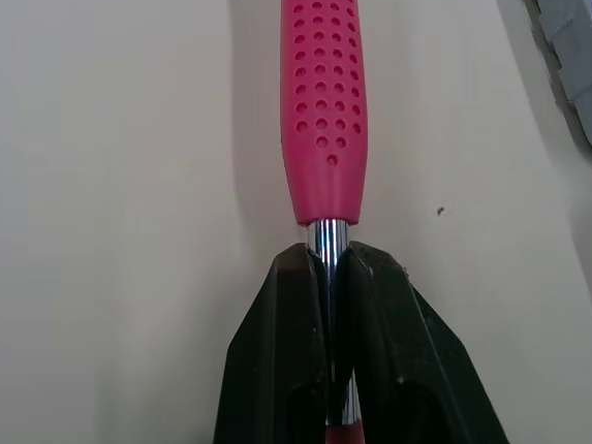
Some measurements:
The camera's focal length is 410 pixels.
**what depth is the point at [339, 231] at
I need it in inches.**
3.7 inches.

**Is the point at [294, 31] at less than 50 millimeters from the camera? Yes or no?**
No.

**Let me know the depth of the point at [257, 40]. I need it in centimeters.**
13.4 centimeters.

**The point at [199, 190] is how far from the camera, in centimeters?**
11.7 centimeters.

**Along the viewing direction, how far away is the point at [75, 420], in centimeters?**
9.6 centimeters.

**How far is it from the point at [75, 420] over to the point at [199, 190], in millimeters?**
65 millimeters.

